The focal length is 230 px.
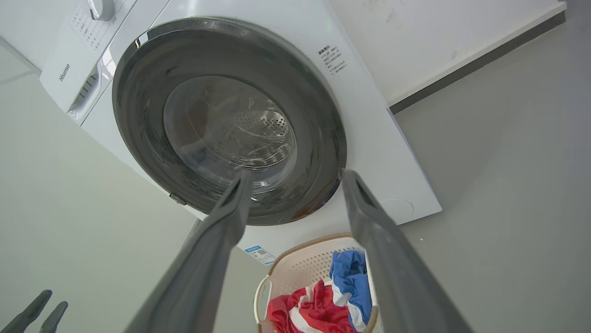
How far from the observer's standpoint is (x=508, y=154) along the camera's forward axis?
23.05 inches

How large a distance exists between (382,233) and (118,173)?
1528 millimetres

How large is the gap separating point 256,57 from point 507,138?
0.71m

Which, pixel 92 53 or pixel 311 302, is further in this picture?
pixel 311 302

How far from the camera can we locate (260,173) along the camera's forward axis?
24.12 inches

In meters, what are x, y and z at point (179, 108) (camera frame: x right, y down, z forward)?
(-0.245, -0.122, 0.495)

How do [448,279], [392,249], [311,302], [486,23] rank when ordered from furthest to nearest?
1. [486,23]
2. [311,302]
3. [448,279]
4. [392,249]

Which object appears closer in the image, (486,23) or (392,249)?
(392,249)

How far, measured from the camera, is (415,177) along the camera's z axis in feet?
1.68

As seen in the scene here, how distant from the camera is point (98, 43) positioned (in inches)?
16.60

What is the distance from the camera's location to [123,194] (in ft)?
4.00

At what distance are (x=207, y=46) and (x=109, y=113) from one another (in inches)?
13.18

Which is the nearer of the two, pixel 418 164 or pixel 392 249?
pixel 392 249

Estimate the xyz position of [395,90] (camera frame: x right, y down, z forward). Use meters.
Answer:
(0.437, -0.314, 0.967)

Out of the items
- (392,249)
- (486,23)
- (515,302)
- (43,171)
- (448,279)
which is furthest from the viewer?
(43,171)

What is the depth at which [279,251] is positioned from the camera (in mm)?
764

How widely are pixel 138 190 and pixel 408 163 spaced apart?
1393 mm

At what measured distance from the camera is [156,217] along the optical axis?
1.31m

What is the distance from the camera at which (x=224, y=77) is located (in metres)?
0.40

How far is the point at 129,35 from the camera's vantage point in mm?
403

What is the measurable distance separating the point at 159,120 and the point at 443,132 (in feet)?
2.82

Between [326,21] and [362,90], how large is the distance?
5.00 inches

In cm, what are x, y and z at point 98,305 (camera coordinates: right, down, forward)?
(-84.4, 61.4, 95.4)
